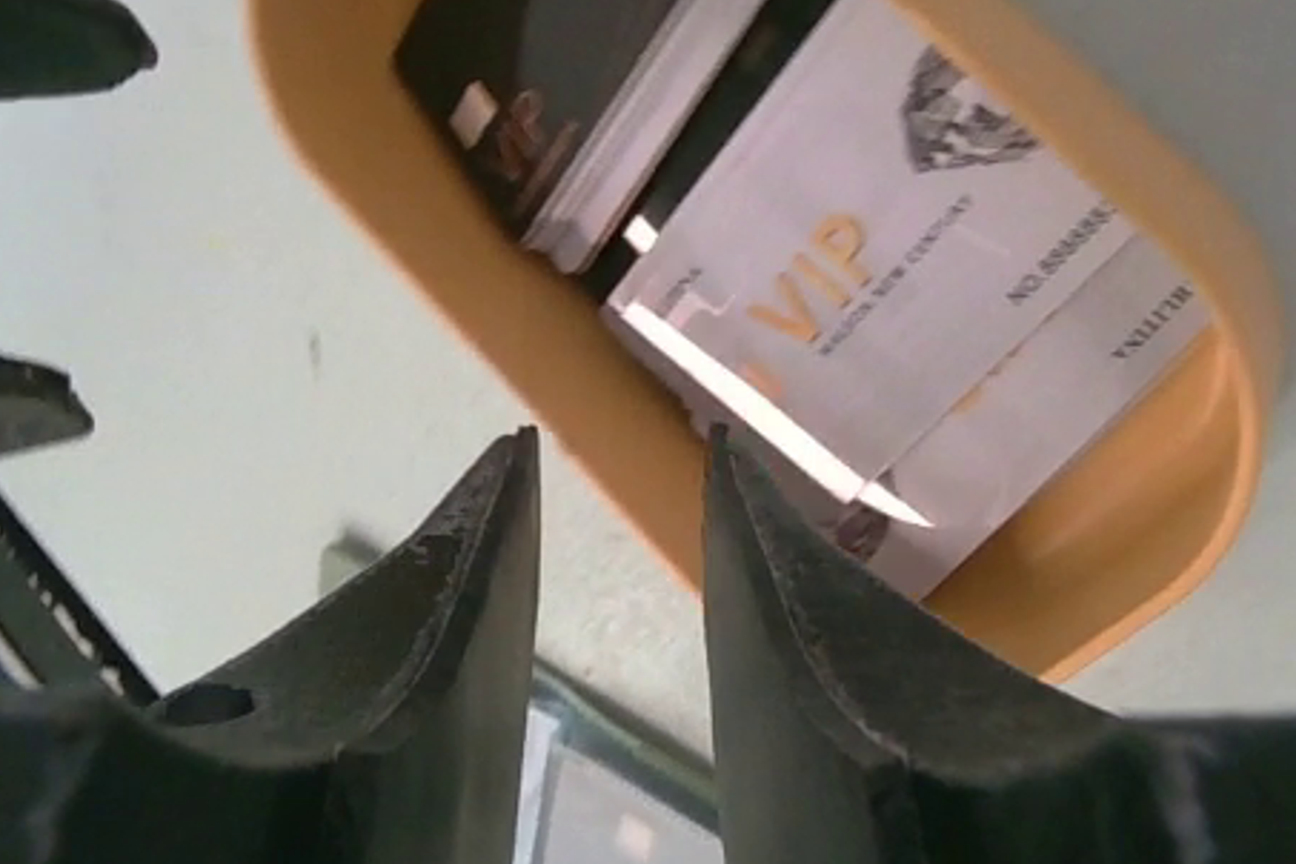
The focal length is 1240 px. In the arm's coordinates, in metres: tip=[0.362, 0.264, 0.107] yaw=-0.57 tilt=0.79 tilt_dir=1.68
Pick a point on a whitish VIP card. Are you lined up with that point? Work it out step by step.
Whitish VIP card: at (885, 233)
Spot straight below the gripper: (856, 307)
Offset right in the picture ≈ 0.004 m
Offset up in the picture ≈ 0.014 m
Picture right, in the arm's axes = (cos(yaw), sin(yaw)) = (cos(-0.57), sin(-0.57)) = (0.842, -0.540)
Picture up, in the arm's axes = (-sin(yaw), cos(yaw)) = (0.540, 0.842)
Move = offset right · picture right + offset up · picture up = 0.004 · (0.842, -0.540) + 0.014 · (0.540, 0.842) = (0.011, 0.010) m
Target = tip + move = (0.362, 0.264) + (0.011, 0.010) = (0.373, 0.274) m
Distance to move = √(0.011² + 0.010²) = 0.015 m
Lined up (within 0.02 m)? 0.015 < 0.02, so yes
